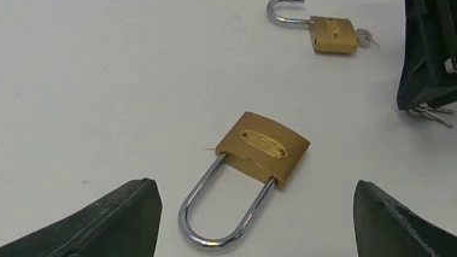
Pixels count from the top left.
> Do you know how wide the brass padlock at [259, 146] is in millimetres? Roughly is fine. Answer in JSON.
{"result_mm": 46}
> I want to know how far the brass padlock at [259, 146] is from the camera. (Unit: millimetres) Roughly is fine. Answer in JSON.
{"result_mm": 342}
